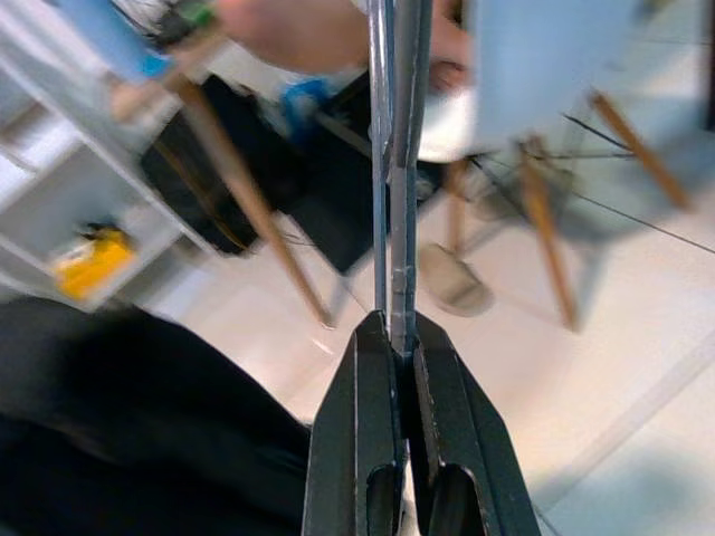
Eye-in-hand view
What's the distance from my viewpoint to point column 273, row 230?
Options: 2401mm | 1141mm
1141mm
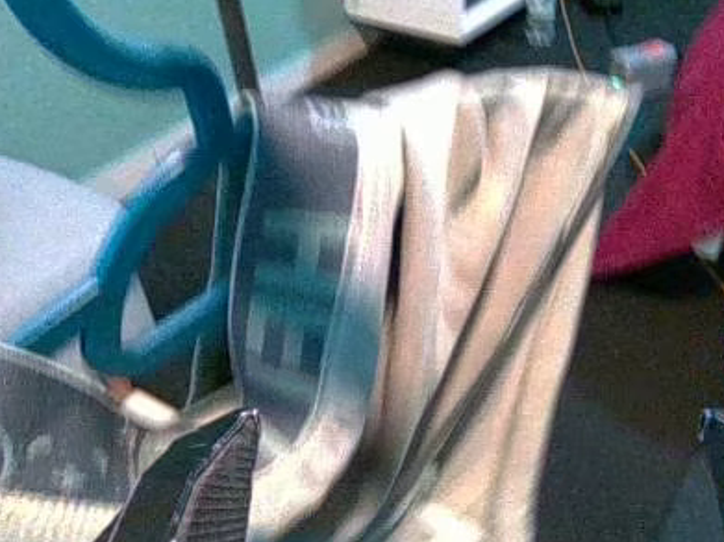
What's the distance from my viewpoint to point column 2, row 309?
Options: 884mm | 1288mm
884mm
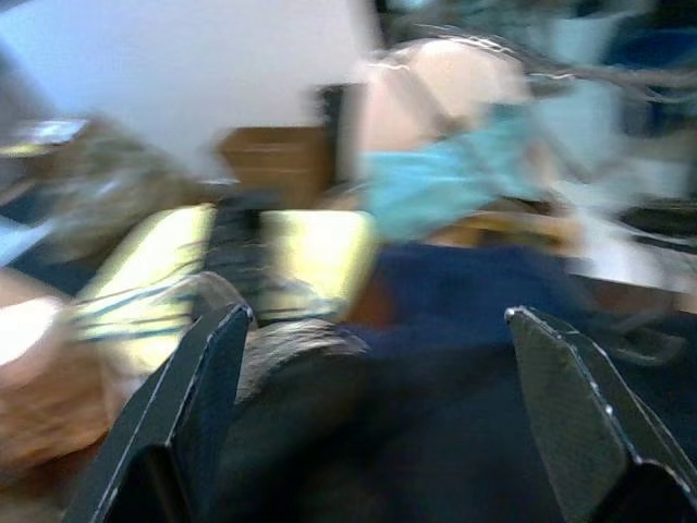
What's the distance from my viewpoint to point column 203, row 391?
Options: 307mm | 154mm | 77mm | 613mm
77mm
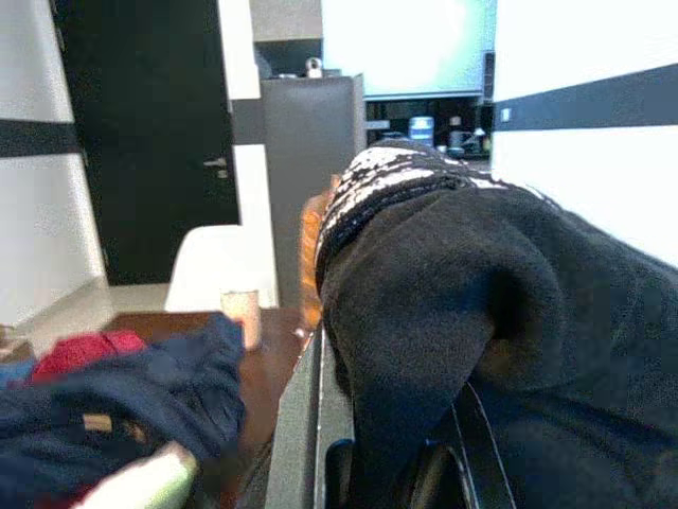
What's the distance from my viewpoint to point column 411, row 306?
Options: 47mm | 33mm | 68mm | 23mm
68mm
